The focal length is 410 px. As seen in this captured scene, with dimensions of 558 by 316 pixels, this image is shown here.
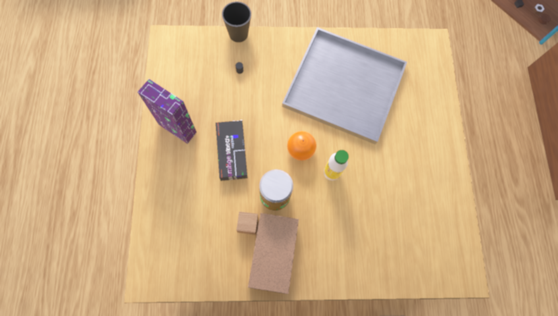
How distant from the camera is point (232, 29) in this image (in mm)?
1053

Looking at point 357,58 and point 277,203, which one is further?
point 357,58

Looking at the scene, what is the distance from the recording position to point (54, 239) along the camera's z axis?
1588 millimetres

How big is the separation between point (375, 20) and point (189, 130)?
51.51 inches

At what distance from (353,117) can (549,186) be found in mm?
1180

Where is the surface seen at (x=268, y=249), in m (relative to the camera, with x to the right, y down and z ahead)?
(-0.024, 0.205, 0.913)

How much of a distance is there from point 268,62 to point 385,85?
1.049ft

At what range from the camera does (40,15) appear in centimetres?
188.0

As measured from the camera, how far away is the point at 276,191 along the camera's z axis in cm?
88.9

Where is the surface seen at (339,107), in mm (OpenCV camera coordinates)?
(159, -132, 1071)

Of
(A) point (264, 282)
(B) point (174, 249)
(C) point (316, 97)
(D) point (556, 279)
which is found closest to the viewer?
(A) point (264, 282)

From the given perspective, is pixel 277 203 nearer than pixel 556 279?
Yes

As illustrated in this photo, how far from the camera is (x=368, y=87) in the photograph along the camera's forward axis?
1091 millimetres

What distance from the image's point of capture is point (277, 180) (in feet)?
2.942

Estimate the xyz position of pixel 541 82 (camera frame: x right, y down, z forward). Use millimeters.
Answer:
(1150, -330, 1792)

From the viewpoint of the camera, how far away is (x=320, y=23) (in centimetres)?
192.4

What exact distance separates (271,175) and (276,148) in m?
0.149

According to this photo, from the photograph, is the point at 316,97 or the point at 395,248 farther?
the point at 316,97

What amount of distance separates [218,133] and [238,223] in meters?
0.228

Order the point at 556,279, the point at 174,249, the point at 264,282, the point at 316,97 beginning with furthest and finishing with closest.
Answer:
the point at 556,279, the point at 316,97, the point at 174,249, the point at 264,282

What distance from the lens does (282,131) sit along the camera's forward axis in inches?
41.28

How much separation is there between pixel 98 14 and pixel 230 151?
4.328ft

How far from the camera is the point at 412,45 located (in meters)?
1.138
